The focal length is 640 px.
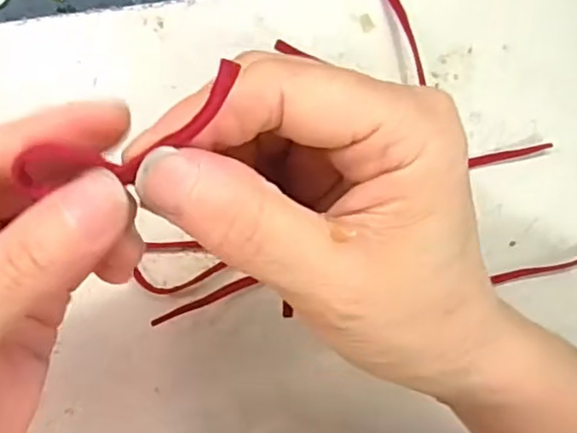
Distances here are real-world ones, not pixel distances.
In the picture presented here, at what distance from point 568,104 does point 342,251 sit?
0.27m

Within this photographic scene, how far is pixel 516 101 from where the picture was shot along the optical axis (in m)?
0.36

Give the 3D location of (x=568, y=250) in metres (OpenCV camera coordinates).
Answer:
(0.150, 0.020, 0.371)

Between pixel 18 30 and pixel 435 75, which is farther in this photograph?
pixel 435 75

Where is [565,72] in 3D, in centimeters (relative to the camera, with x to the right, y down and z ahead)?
(14.6, -7.6, 37.1)

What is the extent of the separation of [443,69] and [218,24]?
0.12 m

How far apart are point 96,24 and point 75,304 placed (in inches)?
5.39

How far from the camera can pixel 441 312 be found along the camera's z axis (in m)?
0.17

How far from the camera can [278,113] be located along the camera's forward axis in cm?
15.3

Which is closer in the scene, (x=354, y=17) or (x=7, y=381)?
(x=7, y=381)

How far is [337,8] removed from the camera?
0.34m

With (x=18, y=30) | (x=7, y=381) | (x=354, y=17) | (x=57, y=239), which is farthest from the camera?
(x=354, y=17)

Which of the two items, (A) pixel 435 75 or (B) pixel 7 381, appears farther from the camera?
(A) pixel 435 75

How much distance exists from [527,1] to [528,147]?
0.08 m

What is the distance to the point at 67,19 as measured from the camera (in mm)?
304

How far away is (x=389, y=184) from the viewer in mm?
160

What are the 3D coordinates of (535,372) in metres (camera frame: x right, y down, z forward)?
(0.074, 0.048, 0.203)

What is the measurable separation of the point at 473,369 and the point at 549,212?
8.24 inches

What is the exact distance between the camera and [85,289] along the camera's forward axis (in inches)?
12.01

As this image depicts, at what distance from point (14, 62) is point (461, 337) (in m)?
0.24

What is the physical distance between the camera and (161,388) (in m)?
0.32

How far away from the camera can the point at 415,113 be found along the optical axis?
15.7 cm

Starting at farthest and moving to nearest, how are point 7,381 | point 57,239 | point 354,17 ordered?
point 354,17
point 7,381
point 57,239
